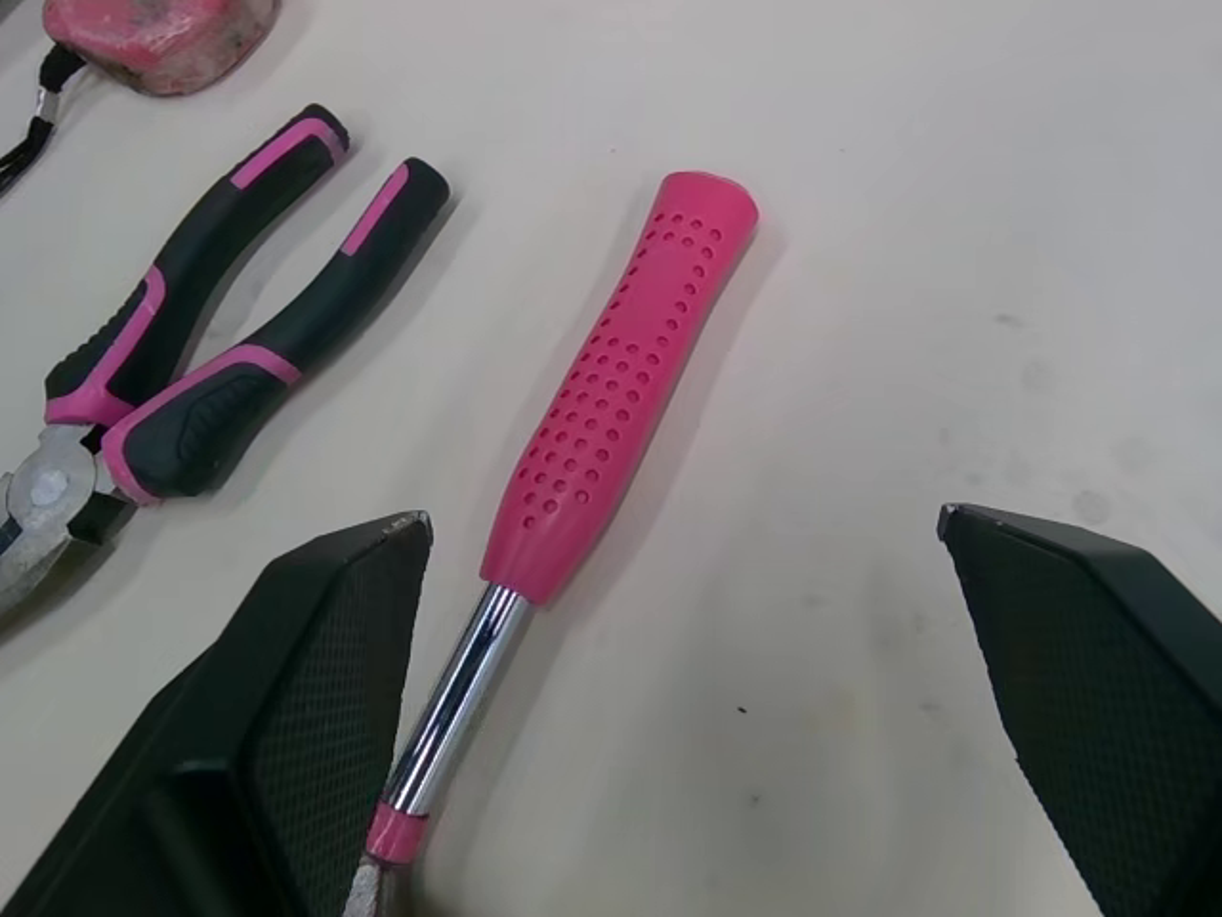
Operator: If a background remover erased everything farther away than the nearer of the metal shaft at (482,654) and the black strap at (62,65), would the metal shaft at (482,654) survive?
A) no
B) yes
Robot: B
Operator: After spinning the image a half circle, would the black strap at (62,65) lie right or left of centre?
A) right
B) left
Robot: A
Operator: If they were matching objects, which would take up more pixels in this wrist-camera shot, the black strap at (62,65) or the metal shaft at (482,654)?
A) the black strap
B) the metal shaft
Robot: B
Operator: Suppose the black strap at (62,65) gets packed so it sits right over the metal shaft at (482,654). In the photo, does the black strap at (62,65) move left or right?
A) right
B) left
Robot: A
